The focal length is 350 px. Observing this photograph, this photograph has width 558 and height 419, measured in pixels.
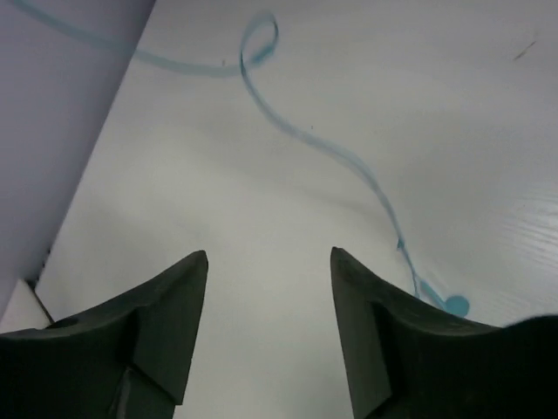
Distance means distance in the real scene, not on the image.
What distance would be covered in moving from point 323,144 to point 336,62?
95 millimetres

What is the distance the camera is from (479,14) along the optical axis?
28.9 cm

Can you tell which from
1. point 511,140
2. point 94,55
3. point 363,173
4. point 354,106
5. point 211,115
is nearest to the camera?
point 511,140

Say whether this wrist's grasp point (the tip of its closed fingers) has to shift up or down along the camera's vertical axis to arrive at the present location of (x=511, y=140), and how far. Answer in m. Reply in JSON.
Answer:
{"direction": "up", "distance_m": 0.071}

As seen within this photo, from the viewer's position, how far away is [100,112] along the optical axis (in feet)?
2.322

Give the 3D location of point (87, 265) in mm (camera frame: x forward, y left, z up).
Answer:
(563, 318, -88)

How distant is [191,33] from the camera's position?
0.559 meters

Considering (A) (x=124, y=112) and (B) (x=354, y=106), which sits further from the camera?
(A) (x=124, y=112)

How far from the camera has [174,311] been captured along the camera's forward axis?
0.102 meters

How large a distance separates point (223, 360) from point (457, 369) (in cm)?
34.1

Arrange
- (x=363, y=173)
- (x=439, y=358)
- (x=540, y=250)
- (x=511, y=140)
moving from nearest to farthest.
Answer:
1. (x=439, y=358)
2. (x=540, y=250)
3. (x=511, y=140)
4. (x=363, y=173)

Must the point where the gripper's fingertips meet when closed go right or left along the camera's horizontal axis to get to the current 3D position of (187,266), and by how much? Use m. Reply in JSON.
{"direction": "left", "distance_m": 0.028}

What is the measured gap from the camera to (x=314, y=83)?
377mm

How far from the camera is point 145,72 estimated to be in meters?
0.619

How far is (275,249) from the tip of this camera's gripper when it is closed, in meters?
0.201

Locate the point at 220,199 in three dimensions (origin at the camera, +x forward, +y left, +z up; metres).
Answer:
(0.416, 0.073, 0.015)

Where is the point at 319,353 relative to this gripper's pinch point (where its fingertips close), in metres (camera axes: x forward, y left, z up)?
(0.146, -0.039, -0.102)

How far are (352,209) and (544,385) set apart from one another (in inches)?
11.10

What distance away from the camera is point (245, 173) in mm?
403

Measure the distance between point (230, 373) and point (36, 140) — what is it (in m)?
0.592

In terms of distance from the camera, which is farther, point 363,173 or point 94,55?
point 94,55

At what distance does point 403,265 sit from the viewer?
0.273 m

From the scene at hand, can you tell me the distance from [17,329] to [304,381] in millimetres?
632

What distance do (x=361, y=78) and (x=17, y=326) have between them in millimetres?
747

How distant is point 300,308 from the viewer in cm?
31.7

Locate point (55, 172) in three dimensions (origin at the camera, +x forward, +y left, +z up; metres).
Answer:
(0.686, 0.453, 0.080)

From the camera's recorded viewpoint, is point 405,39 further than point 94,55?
No
